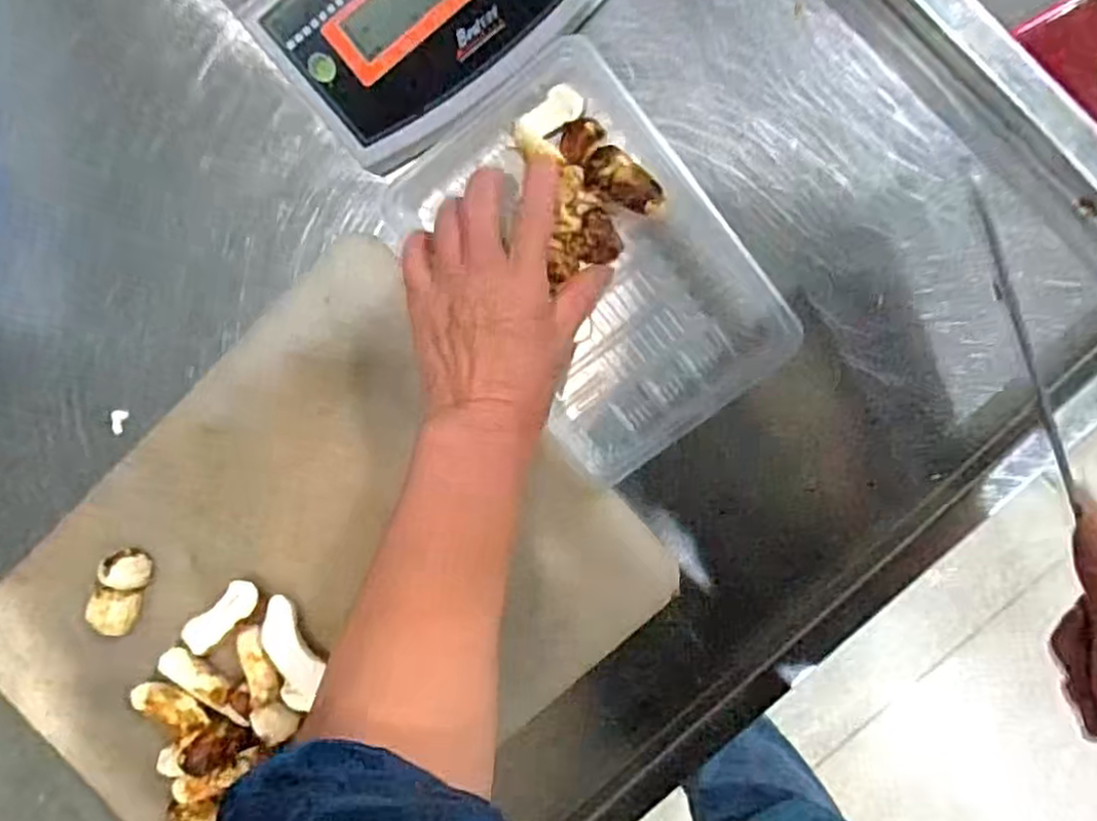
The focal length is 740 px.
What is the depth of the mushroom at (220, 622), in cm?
45.2
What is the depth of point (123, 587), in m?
0.448
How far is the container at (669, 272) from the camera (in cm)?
41.8
